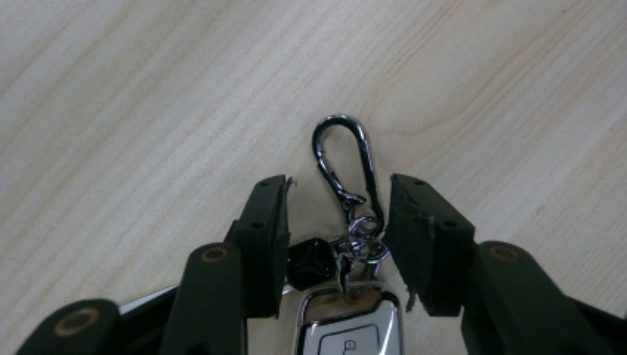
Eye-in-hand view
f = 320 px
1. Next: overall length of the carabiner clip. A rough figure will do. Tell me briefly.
2in, roughly.
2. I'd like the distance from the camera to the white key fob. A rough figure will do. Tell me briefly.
It's about 4in away.
